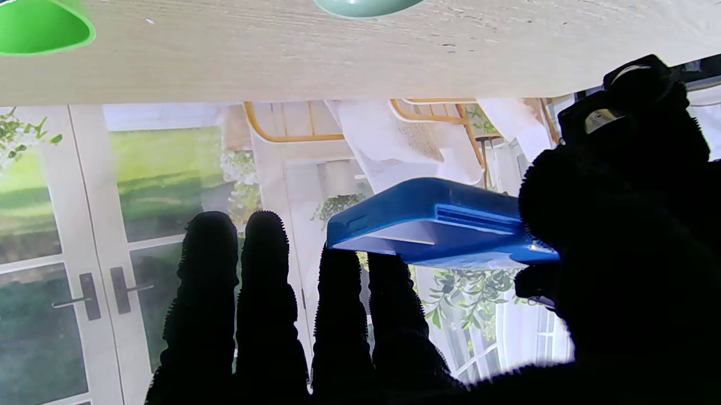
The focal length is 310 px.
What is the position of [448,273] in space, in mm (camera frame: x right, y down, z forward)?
(193, 158, 689)

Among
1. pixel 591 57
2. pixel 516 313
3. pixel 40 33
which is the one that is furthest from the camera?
pixel 516 313

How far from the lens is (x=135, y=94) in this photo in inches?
15.83

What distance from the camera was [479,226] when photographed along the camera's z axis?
0.334 feet

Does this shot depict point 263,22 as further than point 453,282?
No

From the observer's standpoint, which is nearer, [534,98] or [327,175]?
[327,175]

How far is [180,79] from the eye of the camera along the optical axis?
376 millimetres

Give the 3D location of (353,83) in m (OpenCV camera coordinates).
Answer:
(-0.012, -0.190, 0.496)

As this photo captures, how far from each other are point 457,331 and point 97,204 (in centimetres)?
71.8

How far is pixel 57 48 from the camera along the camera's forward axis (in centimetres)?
19.3

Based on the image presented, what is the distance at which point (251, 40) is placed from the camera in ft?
0.99

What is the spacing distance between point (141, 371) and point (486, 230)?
0.60 m

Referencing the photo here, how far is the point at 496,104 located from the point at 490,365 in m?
0.62

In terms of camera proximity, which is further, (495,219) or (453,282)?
(453,282)

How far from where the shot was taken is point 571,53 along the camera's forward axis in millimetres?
480

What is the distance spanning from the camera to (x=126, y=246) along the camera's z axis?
46.1 centimetres

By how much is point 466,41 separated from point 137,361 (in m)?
0.67

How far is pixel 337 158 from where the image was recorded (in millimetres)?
605

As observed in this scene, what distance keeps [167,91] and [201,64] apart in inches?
4.29

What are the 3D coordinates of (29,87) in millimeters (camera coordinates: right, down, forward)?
(-379, -132, 332)

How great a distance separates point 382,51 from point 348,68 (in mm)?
60

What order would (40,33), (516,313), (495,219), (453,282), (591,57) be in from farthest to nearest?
(516,313)
(453,282)
(591,57)
(40,33)
(495,219)

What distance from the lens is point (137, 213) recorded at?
1.532 ft
